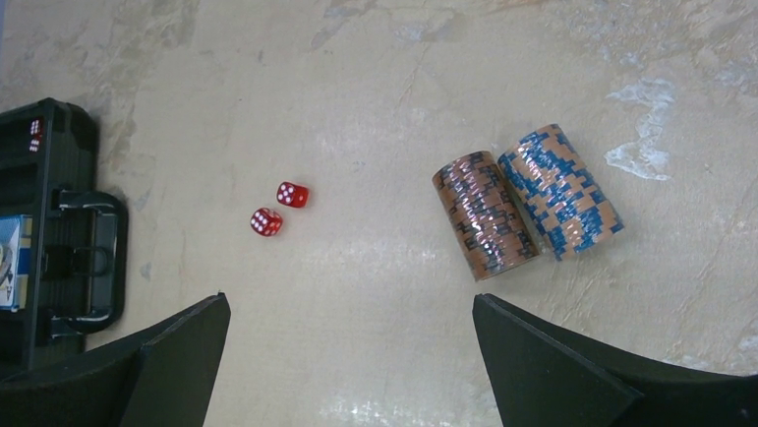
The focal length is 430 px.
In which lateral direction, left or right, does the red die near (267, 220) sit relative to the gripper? left
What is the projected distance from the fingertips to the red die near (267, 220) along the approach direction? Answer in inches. 6.0
